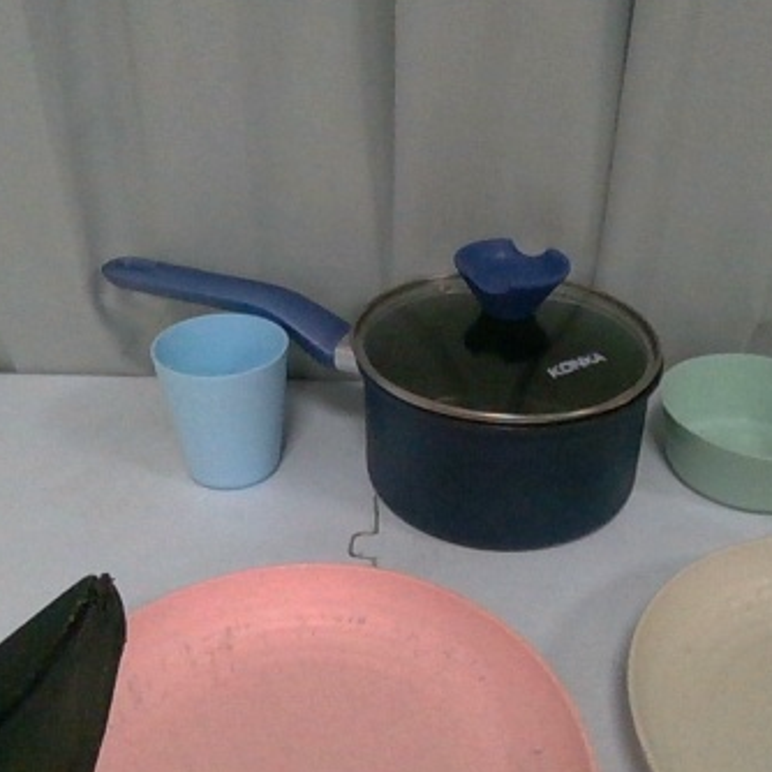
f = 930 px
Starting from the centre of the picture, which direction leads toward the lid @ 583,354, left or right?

Right.

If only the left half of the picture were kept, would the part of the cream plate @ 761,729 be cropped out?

Yes.

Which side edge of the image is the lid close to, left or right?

Right.

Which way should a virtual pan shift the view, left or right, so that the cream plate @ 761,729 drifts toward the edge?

Left.

